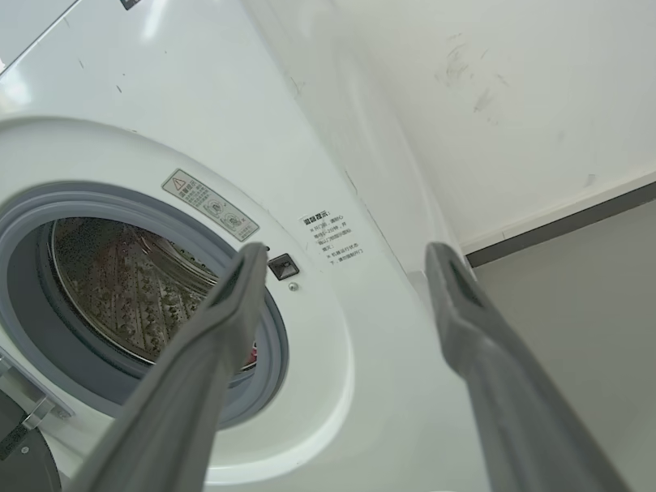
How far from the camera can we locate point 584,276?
2.589 feet

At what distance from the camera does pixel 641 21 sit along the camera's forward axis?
681 mm

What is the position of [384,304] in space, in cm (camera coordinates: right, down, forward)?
(4.8, 4.9, 34.0)

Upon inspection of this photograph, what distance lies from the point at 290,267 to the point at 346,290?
0.185ft

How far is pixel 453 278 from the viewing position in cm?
9.5

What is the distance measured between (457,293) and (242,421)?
0.466 m

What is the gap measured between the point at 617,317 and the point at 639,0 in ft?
1.872

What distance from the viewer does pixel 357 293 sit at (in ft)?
1.111

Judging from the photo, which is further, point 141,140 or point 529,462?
point 141,140

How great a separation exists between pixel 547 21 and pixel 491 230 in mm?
453

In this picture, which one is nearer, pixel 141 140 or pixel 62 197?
pixel 141 140

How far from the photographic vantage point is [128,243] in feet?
2.387

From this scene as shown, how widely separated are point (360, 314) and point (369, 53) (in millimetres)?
642

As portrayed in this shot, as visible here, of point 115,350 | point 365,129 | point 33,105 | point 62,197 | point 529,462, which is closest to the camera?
point 529,462

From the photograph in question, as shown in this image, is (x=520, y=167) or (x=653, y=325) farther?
(x=520, y=167)

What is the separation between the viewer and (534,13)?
2.325 feet

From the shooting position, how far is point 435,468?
45.6 cm

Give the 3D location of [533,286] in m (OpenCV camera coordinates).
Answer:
(0.442, 0.086, 0.845)

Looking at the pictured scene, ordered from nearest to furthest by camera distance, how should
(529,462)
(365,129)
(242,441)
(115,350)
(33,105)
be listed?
(529,462)
(33,105)
(365,129)
(242,441)
(115,350)

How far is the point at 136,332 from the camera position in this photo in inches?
24.79

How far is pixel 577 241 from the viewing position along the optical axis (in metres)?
0.876

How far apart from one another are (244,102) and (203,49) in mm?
41

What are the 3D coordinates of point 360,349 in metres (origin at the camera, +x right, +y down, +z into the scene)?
(0.030, 0.095, 0.372)
